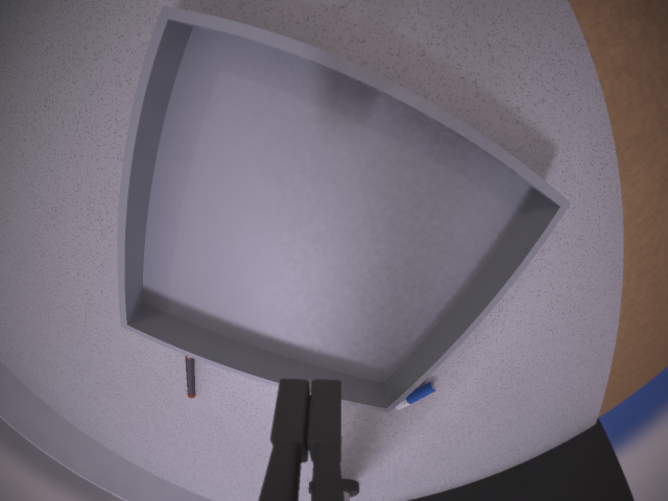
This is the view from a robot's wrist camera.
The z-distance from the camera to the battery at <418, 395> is 0.256 metres.
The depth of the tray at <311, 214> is 0.171 metres.
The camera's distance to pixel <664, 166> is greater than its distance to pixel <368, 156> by 0.781 metres.
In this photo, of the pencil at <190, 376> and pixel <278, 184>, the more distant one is the pencil at <190, 376>.
